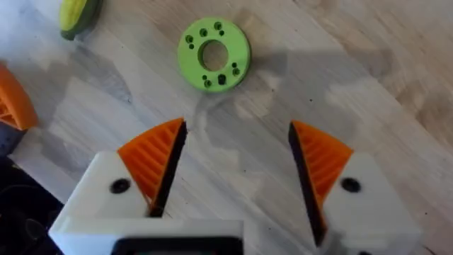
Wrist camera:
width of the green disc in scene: 8.8cm
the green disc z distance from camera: 32.8cm
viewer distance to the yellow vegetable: 31.2cm
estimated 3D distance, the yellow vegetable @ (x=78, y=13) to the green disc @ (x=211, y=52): 16.6cm
